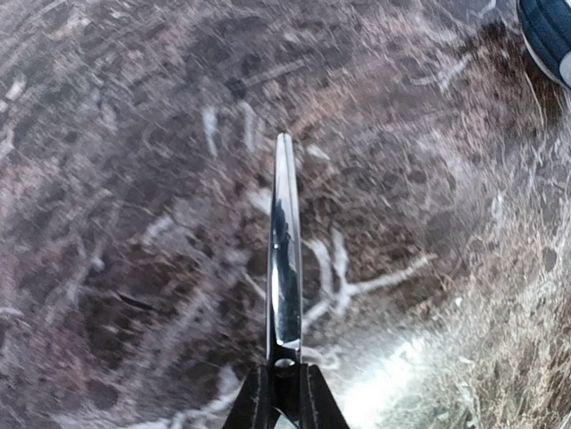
> Along the viewing direction, how far away is pixel (146, 93)? Roughly is fine.
About 5 inches
> Please report the distance between the lens and pixel (467, 394). Roughly is fine.
About 5 inches
> Could you estimate how far pixel (448, 416) is from the camera? Roughly is fine.
About 5 inches
> distance camera pixel (434, 347)
Roughly is fine.
About 5 inches
